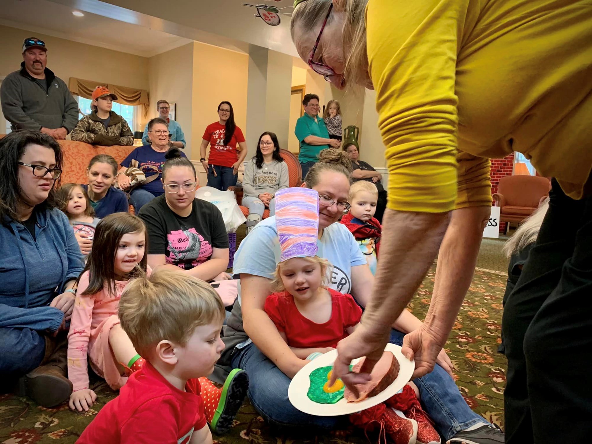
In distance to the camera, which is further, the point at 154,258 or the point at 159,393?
the point at 154,258

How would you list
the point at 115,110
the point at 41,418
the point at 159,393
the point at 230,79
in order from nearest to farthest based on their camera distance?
the point at 159,393
the point at 41,418
the point at 230,79
the point at 115,110

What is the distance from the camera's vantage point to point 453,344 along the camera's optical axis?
2418mm

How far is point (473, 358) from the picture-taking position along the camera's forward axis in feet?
7.38

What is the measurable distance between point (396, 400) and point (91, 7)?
6.07 m

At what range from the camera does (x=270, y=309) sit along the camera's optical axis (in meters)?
1.55

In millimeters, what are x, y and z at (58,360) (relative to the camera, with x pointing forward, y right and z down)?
(1775, -955, 560)

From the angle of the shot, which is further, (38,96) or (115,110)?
(115,110)

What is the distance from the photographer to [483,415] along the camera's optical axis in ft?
5.48

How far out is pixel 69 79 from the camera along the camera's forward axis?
403 inches

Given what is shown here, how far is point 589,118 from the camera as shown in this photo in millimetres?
574

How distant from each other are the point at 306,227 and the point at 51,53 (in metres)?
10.8

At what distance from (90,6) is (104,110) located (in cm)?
179

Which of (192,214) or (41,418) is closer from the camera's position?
(41,418)

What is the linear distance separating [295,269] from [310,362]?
0.37m

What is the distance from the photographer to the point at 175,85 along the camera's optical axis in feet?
32.7

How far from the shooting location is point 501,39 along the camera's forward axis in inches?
23.1

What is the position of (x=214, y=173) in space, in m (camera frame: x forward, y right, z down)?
(6.03, -1.11, -0.66)

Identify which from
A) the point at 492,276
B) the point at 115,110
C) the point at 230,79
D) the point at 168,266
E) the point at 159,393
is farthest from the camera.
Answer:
the point at 115,110

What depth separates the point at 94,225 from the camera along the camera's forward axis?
2.69 metres

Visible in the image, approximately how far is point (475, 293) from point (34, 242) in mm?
3103

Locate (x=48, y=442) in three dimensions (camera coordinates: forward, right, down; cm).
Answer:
(137, -77, 69)

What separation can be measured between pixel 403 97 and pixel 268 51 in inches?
262
